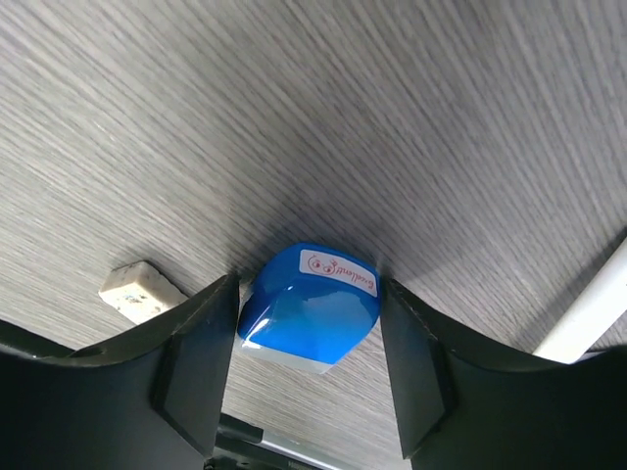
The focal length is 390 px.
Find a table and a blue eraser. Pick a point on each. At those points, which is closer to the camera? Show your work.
Table: at (411, 108), depth ≈ 9.8 cm
Blue eraser: at (309, 316), depth ≈ 13.2 cm
Compare the depths: 9.8 < 13.2
Answer: table
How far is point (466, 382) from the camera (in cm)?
6.1
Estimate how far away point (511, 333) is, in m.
0.172
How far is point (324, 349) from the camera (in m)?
0.142
